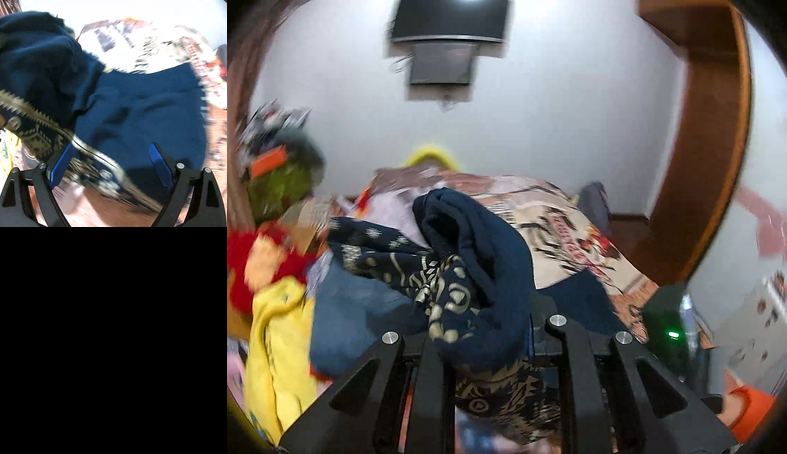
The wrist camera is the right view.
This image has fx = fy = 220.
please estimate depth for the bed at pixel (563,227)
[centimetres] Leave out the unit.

61

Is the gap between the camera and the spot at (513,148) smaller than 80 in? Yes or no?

yes

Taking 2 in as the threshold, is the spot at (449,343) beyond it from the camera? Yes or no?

yes

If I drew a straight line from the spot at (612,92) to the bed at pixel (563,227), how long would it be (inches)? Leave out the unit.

55

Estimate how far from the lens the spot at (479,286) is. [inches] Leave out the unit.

3

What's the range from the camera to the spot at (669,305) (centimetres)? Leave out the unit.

10

